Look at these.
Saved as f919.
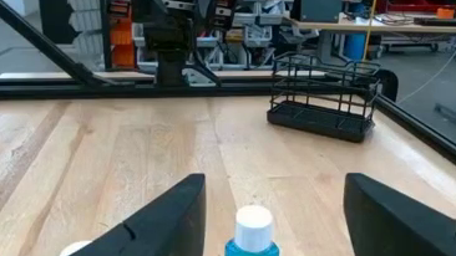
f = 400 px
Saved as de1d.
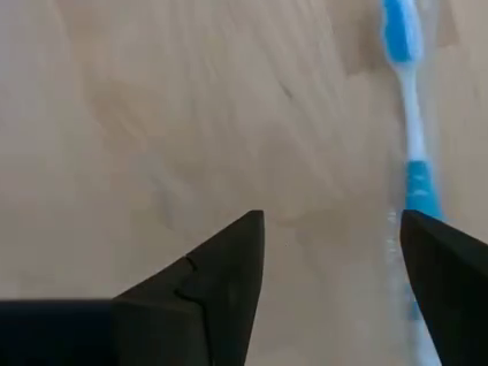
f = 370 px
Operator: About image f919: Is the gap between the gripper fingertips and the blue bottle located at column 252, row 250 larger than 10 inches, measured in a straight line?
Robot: no
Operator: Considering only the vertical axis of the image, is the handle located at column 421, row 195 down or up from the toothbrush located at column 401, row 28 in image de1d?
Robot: down
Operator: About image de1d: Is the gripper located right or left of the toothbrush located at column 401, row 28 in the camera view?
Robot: left
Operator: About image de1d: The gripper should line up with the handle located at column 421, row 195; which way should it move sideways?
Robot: right
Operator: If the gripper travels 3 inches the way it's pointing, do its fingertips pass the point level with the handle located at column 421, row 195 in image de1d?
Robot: yes
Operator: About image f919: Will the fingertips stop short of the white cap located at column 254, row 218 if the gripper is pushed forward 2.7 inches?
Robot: yes
